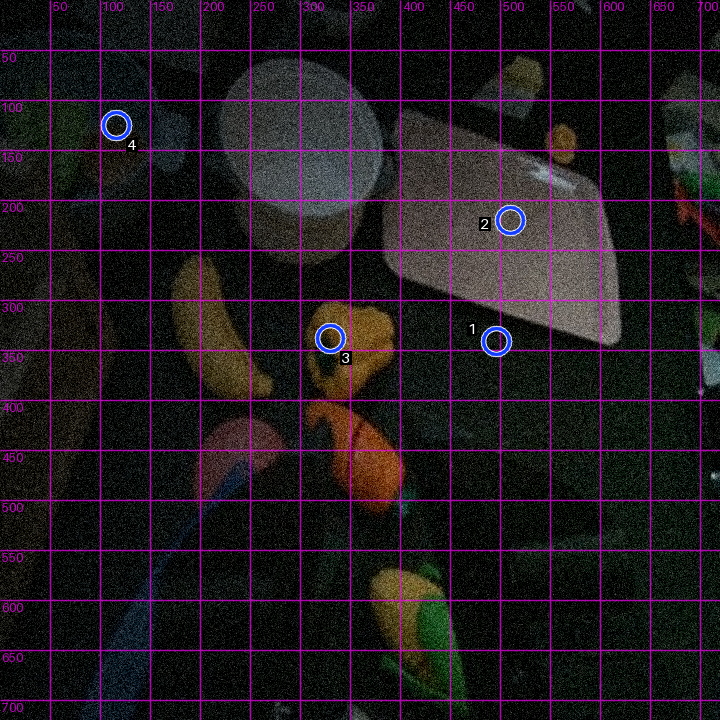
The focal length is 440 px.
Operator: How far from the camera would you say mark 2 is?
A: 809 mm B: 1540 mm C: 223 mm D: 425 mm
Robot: D
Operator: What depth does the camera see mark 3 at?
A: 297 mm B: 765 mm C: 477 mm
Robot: A
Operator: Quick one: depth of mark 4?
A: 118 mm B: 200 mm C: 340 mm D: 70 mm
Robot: C
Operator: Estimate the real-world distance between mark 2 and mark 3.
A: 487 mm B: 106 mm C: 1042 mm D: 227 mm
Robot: D
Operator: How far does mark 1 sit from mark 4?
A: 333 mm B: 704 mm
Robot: A
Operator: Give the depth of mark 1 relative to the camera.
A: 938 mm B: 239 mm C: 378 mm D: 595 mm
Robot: C
